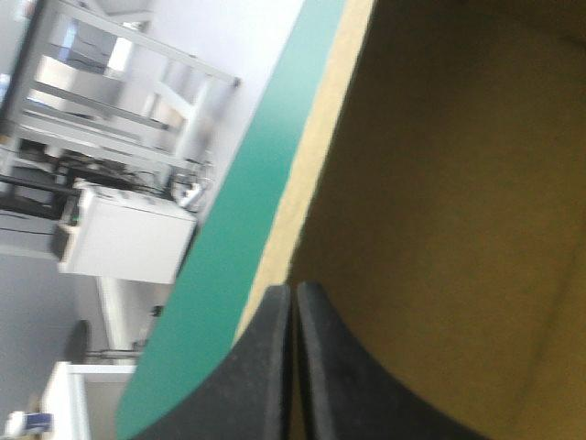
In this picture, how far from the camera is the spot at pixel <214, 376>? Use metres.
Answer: I'd estimate 0.076 m.
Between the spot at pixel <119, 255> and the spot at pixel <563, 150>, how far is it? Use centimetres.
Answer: Looks like 233.3 cm.
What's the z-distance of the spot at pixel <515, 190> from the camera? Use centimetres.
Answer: 20.0 cm.
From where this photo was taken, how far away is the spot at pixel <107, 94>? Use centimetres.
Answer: Maybe 345.4 cm.
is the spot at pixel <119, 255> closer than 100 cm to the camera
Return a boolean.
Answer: false
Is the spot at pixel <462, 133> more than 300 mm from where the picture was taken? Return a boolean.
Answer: false
